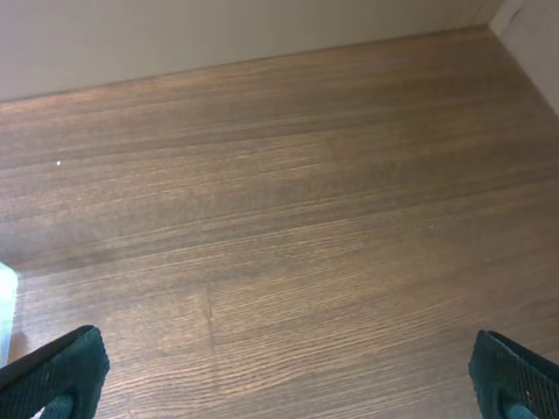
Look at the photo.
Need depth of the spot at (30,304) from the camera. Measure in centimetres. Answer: 34.9 cm.
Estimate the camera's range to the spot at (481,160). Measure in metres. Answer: 0.444 m.
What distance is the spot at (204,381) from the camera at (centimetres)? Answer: 32.6 cm.
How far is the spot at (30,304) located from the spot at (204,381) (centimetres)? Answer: 17.6 cm.
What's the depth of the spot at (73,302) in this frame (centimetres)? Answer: 35.1 cm.
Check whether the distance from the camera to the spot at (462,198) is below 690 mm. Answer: Yes.
